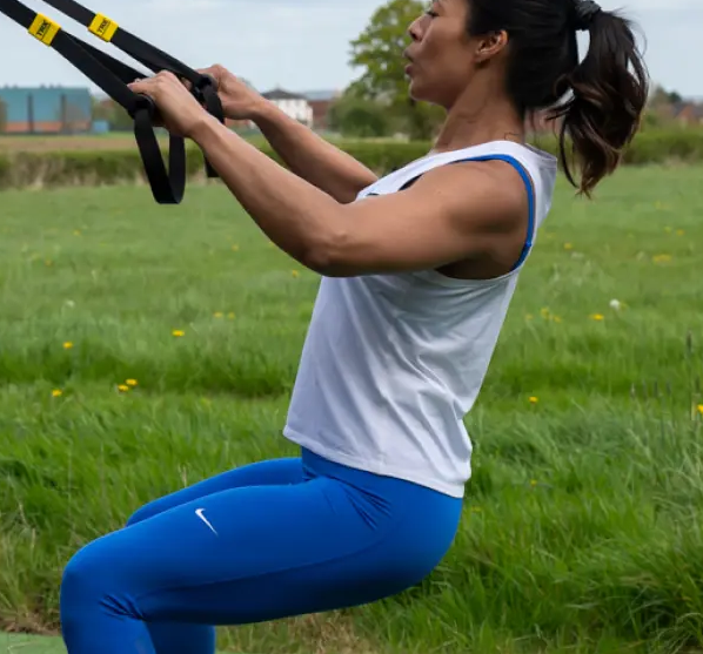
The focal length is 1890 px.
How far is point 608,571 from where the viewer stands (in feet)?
21.5

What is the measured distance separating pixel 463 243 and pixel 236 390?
789 cm

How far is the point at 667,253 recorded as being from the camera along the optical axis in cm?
2196

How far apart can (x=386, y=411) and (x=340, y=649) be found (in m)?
3.17

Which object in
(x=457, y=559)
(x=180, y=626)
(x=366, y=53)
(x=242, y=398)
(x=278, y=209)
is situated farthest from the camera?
(x=366, y=53)

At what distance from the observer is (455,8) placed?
370 centimetres

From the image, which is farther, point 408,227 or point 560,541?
point 560,541

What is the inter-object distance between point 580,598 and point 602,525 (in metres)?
0.46

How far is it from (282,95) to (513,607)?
99.8 inches

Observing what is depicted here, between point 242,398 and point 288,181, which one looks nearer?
point 288,181

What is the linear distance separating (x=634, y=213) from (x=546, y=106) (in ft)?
93.0

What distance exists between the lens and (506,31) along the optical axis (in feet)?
12.1

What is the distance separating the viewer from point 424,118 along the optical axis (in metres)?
60.7

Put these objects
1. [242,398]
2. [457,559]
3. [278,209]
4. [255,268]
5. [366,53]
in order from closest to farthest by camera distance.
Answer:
[278,209]
[457,559]
[242,398]
[255,268]
[366,53]

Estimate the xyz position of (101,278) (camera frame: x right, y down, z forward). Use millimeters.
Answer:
(-2481, -480, 18699)

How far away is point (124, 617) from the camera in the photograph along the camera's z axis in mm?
3516

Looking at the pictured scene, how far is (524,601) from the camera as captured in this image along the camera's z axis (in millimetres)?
6629

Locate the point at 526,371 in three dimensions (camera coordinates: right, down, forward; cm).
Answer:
(104, 27, 1128)

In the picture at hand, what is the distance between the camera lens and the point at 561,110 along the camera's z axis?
12.5 ft

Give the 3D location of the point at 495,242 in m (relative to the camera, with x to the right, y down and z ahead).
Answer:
(0.27, -0.16, 3.51)

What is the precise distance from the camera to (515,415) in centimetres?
921

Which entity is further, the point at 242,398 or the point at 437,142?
the point at 242,398

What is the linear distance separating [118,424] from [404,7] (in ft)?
116
